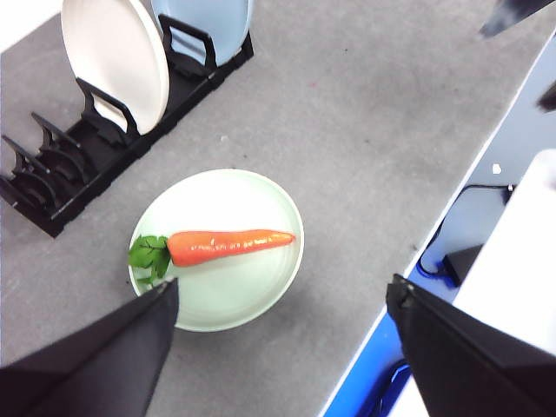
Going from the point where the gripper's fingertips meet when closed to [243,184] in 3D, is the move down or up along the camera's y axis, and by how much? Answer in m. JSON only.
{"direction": "up", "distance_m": 0.057}

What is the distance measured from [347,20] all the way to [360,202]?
351 millimetres

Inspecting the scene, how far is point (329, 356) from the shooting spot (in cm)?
39.7

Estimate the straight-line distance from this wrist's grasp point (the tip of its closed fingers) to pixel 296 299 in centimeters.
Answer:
30.5

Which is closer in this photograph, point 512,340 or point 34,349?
point 512,340

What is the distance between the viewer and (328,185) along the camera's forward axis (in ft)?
1.638

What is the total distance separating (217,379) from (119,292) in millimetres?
153

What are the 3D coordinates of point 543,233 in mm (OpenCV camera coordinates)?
(282, 26, 432)

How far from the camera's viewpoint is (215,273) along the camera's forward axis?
45.2 centimetres

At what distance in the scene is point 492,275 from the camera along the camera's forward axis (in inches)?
16.36

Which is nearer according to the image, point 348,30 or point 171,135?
point 171,135

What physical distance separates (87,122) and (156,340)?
543mm

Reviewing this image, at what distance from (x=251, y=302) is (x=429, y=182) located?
26.0cm

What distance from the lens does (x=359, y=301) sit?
1.384 feet

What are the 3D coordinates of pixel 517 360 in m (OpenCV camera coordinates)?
(0.046, 0.030, 0.079)

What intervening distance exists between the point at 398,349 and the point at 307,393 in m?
0.710

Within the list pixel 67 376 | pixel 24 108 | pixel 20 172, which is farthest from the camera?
pixel 24 108

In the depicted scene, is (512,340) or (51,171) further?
(51,171)

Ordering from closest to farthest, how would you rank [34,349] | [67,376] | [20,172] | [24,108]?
[67,376], [34,349], [20,172], [24,108]

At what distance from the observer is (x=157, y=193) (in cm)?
51.7

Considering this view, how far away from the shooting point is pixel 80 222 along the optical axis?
1.651 ft

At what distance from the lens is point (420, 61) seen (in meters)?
0.593

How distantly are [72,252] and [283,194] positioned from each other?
10.50 inches

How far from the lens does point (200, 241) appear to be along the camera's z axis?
0.435 m

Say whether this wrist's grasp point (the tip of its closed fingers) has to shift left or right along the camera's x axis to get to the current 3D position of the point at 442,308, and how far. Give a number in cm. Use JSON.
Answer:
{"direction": "right", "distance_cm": 4.1}

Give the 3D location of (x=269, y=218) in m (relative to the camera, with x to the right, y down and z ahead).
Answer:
(-0.018, 0.011, 0.475)

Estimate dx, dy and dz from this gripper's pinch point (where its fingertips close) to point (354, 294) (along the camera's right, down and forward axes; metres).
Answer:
(0.075, 0.066, 0.293)
